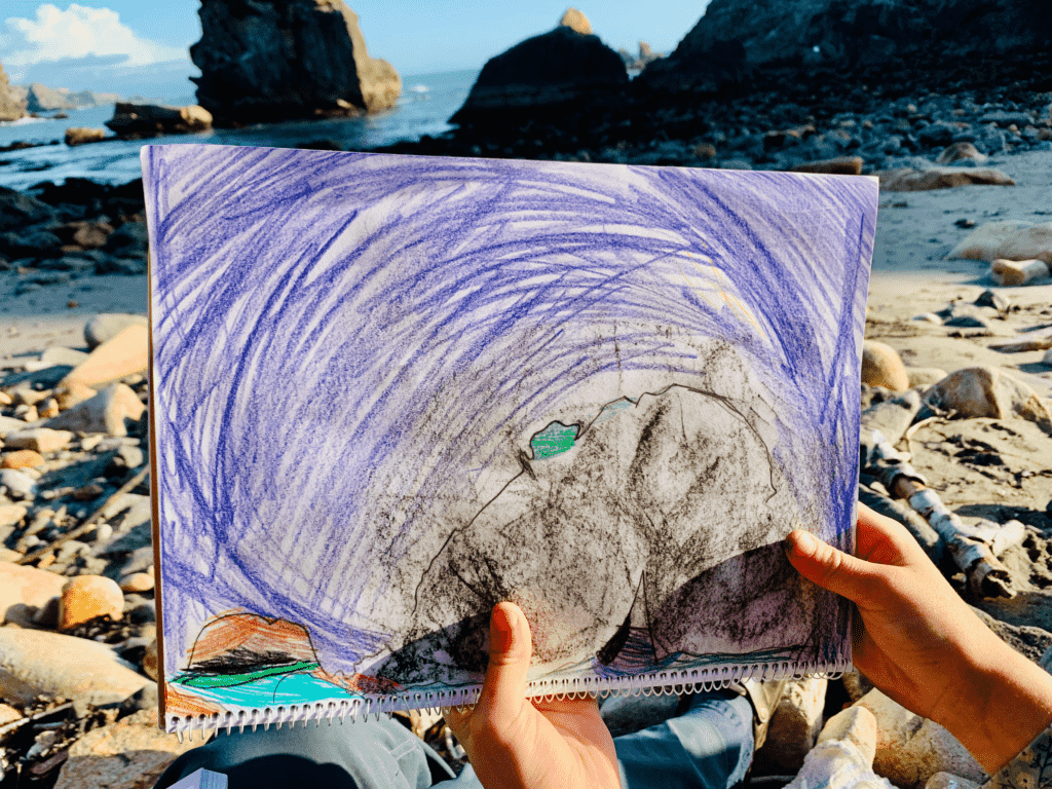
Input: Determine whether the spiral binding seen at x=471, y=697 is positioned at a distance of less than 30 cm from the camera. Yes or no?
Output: No
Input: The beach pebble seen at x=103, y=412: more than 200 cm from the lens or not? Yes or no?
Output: No
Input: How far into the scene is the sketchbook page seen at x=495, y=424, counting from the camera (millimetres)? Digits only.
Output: 408
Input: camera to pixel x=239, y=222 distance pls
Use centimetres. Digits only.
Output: 39.1
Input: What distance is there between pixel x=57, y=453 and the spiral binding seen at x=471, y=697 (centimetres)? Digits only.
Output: 75.1
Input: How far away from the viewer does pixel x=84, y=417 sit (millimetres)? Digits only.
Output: 993
